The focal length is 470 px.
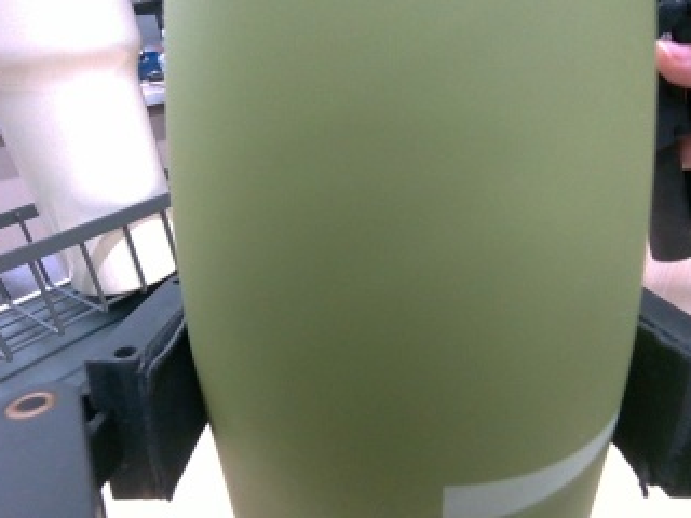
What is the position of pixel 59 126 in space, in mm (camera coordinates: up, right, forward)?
(72, -156, 256)

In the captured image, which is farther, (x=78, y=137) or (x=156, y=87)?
(x=156, y=87)

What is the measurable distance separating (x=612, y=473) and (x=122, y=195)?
0.29m

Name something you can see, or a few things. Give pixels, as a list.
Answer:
- bottle (409,247)

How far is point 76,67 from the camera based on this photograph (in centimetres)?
24.8

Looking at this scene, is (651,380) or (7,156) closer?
(651,380)

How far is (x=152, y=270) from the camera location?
12.11 inches

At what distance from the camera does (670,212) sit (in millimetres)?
273

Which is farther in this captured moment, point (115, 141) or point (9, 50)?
point (115, 141)

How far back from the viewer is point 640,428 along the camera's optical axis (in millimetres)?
77

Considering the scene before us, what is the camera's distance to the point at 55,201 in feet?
0.90

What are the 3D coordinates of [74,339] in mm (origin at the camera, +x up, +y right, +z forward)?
(-52, -172, 300)

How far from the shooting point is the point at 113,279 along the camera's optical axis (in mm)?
305

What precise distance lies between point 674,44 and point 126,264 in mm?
329

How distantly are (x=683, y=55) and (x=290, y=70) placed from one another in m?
0.24

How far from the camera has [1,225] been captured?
0.31 m

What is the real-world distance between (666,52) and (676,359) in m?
0.21

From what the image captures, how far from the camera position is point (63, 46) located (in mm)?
239
